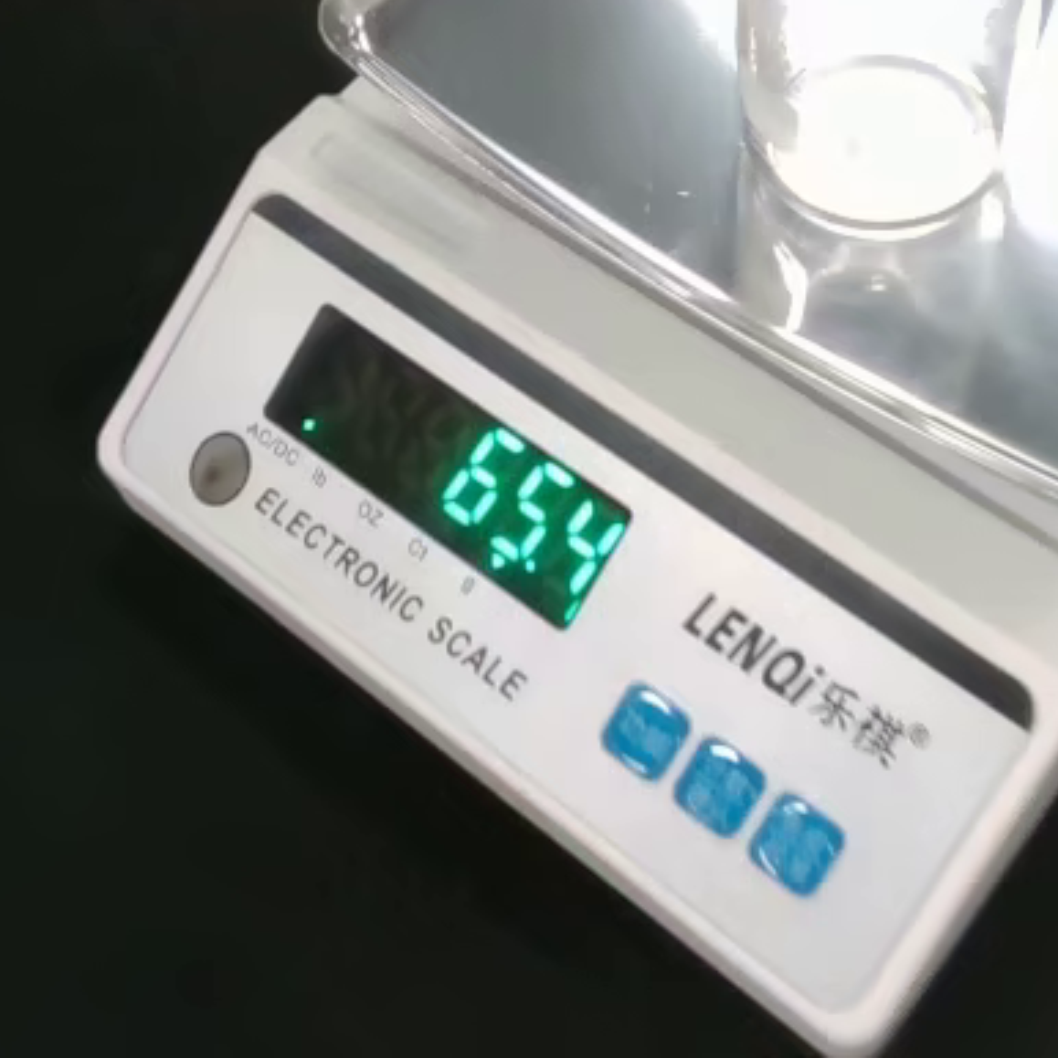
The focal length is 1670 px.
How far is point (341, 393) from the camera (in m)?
0.32
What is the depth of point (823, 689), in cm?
28.2
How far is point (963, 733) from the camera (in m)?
0.27
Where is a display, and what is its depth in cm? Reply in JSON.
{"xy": [428, 453], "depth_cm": 31.3}
